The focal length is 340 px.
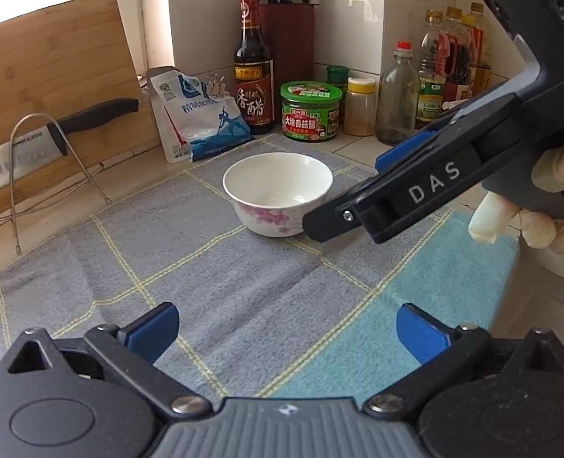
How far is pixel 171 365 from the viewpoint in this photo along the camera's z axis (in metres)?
0.230

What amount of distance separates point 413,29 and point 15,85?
66.6cm

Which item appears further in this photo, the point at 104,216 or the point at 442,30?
the point at 442,30

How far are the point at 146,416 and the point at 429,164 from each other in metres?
0.116

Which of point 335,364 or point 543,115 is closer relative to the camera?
point 543,115

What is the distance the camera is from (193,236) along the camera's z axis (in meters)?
0.353

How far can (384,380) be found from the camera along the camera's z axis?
0.216m

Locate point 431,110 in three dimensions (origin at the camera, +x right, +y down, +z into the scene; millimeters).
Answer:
(279, -223, 558)

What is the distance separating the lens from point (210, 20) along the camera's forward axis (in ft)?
1.705

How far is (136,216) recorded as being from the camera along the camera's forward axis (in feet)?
1.268

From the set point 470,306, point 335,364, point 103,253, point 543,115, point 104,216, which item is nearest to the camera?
point 543,115

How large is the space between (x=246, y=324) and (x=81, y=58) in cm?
41.0

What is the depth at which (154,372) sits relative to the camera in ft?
0.240

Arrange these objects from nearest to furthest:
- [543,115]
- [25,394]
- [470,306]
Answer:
[25,394] → [543,115] → [470,306]

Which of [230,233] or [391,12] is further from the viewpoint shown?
[391,12]

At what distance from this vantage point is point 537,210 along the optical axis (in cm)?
14.3

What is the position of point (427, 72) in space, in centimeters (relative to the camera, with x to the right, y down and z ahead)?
(27.1, -29.4, 53.9)

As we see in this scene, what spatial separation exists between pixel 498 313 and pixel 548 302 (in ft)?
0.976

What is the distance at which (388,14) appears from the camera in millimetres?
471

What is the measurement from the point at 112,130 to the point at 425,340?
0.442 m

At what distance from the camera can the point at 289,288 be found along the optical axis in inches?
11.52

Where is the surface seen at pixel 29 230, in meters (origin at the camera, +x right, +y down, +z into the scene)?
(-0.351, 0.003, 0.369)

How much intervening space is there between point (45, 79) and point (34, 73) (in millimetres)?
20
